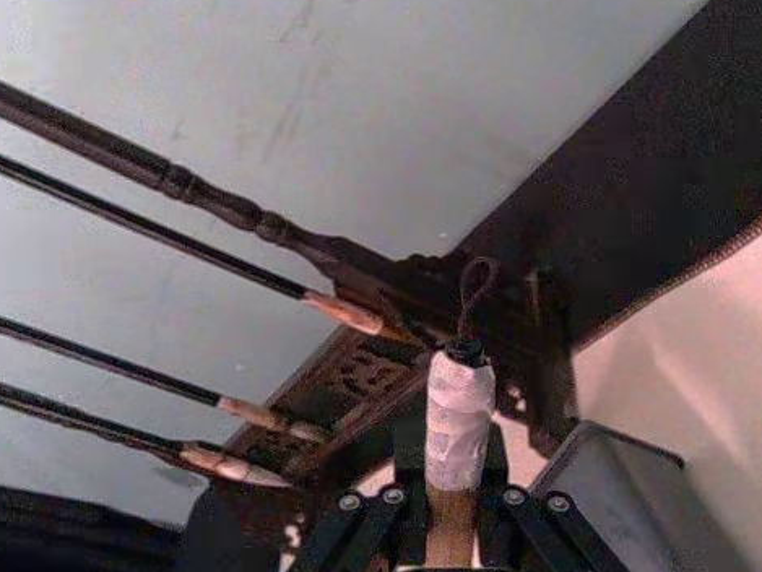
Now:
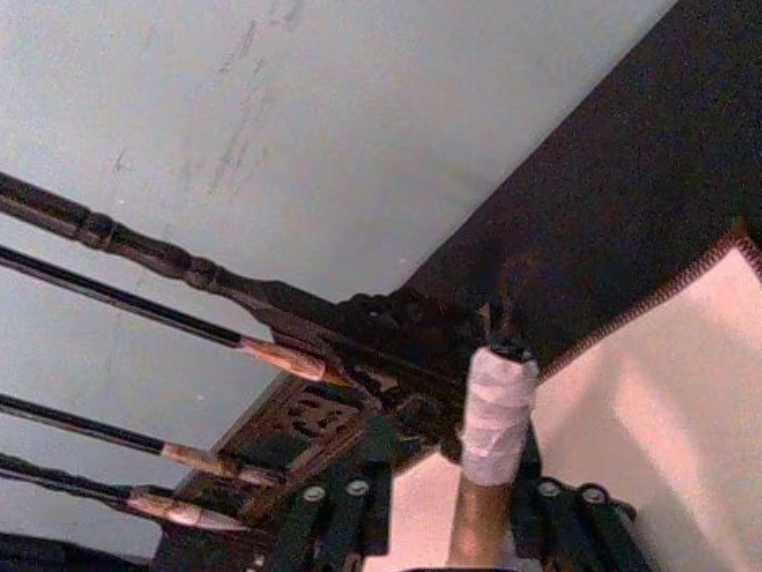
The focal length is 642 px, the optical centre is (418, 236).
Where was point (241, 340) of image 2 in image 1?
[305, 292]
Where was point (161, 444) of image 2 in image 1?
[217, 396]
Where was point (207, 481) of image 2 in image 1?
[255, 437]
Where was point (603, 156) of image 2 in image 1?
[652, 130]
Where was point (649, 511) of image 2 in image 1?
[697, 461]
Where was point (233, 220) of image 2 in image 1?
[281, 189]
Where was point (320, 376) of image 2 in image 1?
[378, 329]
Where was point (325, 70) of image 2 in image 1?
[380, 43]
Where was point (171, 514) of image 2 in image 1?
[221, 467]
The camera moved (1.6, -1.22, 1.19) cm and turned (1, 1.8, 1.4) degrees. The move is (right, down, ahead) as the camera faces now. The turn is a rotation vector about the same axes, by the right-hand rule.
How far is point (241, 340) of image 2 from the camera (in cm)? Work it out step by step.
Same point in image 1: (305, 292)
Lens distortion: small
With the camera's turn undone = (305, 292) rotated by (-1, -1.8, -1.4) degrees = (285, 307)
Disparity in x = 285 − 241 = 44 px
Pixels from centre = 285 − 418 = -133 px
Depth = (focal length × move right − pixels from centre × move ahead) ÷ disparity = (642 × 1.6 − (-133) × 1.19) ÷ 44 = (1027.2 − (-158.27)) ÷ 44 = 1185.47 ÷ 44 = 26.9 cm
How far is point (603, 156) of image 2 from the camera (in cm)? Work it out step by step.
Same point in image 1: (652, 130)
Lens distortion: small
With the camera's turn undone = (652, 130) rotated by (-1, -1.8, -1.4) degrees = (626, 137)
Disparity in x = 626 − 603 = 23 px
Pixels from centre = 626 − 418 = 208 px
Depth = (focal length × move right − pixels from centre × move ahead) ÷ disparity = (642 × 1.6 − 208 × 1.19) ÷ 23 = (1027.2 − 247.52) ÷ 23 = 779.68 ÷ 23 = 33.9 cm
